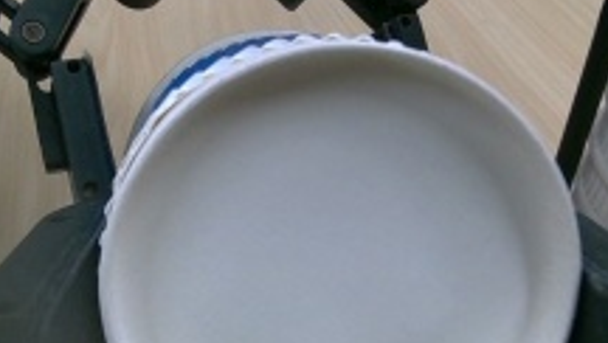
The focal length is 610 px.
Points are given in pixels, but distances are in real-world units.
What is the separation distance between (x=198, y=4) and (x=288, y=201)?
1.185 feet

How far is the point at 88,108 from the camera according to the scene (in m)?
0.128

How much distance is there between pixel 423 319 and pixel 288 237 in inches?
0.86

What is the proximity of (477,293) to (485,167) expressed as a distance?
17mm

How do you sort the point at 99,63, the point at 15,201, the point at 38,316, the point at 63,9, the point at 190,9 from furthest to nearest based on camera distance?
the point at 190,9, the point at 99,63, the point at 15,201, the point at 63,9, the point at 38,316

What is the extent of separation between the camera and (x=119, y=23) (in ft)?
1.308

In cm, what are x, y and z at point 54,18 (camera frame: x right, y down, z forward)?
(-5.4, -3.3, 12.9)

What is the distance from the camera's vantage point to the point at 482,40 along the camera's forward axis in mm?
365

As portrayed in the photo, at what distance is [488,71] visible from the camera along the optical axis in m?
0.340

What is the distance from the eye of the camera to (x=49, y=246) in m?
0.083

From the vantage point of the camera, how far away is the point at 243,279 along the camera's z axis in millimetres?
80

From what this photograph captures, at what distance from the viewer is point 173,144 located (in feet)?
0.248

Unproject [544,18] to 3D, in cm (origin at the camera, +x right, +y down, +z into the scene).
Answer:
(14.3, -9.1, 38.3)

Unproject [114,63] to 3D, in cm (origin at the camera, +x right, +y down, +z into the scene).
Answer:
(-11.4, -6.5, 36.1)

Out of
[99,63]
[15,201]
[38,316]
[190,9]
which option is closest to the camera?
[38,316]

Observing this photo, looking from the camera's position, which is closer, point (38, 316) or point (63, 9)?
point (38, 316)

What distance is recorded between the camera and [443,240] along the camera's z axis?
0.084 m

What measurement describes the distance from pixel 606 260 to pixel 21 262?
0.262ft

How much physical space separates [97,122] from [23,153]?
19.5cm

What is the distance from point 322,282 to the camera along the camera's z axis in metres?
0.081

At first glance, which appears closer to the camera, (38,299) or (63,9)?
(38,299)

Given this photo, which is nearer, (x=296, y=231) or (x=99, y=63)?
(x=296, y=231)
